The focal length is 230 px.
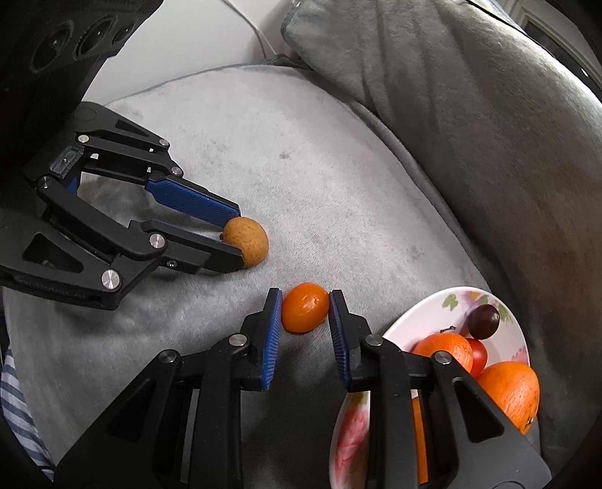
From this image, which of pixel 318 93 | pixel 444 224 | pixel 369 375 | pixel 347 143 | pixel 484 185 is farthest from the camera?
pixel 318 93

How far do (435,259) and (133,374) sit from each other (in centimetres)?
22.3

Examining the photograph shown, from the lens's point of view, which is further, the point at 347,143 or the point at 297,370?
the point at 347,143

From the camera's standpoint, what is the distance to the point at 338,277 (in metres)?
0.143

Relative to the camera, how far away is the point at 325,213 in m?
0.165

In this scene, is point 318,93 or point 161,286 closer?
point 161,286

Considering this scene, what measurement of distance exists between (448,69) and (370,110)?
12.2cm

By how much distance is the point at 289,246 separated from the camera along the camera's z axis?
0.148m

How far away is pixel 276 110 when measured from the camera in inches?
8.71

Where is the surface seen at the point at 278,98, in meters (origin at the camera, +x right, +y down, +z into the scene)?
(-0.027, -0.163, 0.236)

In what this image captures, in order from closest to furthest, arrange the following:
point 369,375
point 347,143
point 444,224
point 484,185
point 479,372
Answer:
point 369,375 → point 479,372 → point 484,185 → point 444,224 → point 347,143

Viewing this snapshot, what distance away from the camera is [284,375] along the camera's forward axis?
10.9cm

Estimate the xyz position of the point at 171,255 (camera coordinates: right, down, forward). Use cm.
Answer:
(-5.6, 0.8, 8.8)

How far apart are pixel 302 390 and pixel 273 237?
0.095 meters

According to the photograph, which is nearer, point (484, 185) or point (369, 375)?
point (369, 375)

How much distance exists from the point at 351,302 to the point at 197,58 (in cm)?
36.7

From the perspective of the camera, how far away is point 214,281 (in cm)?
12.7

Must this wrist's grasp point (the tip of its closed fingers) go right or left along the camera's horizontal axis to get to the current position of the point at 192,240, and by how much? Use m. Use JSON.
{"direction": "left", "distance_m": 0.051}

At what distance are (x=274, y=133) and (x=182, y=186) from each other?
0.119 meters

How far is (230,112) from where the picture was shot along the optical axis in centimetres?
20.9

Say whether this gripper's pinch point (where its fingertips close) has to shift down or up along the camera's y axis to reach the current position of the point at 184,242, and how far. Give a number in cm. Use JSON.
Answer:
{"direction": "up", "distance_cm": 3.4}

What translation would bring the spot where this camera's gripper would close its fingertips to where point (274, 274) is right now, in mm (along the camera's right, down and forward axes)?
(-18, -14, 8)

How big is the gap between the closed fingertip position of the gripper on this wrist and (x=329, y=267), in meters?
0.028

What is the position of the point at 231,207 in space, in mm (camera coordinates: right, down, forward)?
(-42, -18, 133)

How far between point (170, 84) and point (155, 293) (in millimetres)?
292

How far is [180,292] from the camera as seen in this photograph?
0.120m

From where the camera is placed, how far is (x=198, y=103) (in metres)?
0.211
